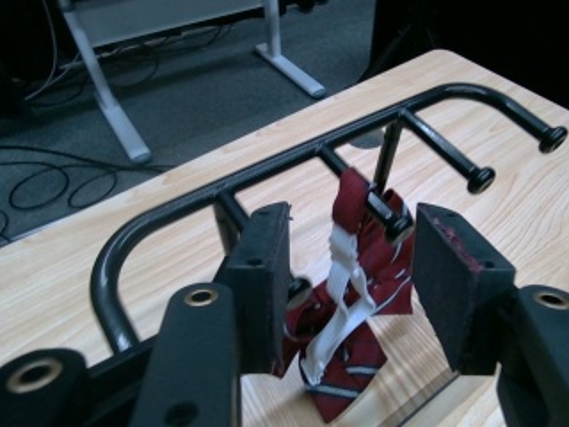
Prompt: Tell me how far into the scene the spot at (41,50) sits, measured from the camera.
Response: It's 158.3 centimeters away.

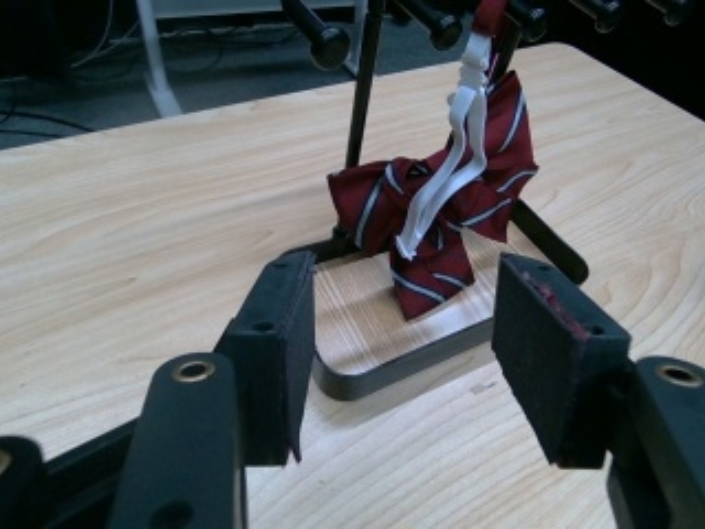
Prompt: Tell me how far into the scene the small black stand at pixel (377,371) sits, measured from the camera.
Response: It's 25.7 centimeters away.

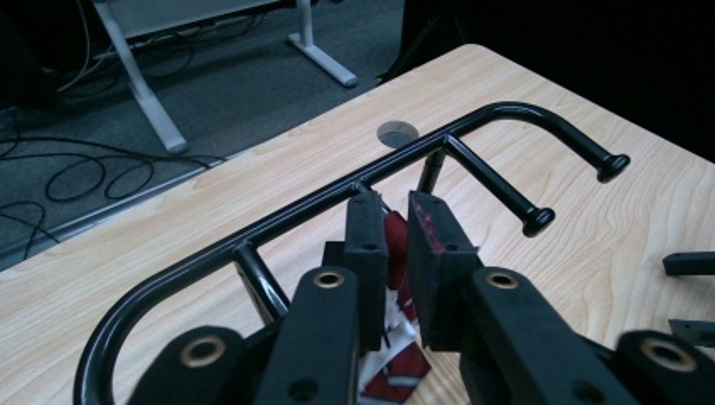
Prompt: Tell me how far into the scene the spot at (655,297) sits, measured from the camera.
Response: It's 31.1 centimeters away.

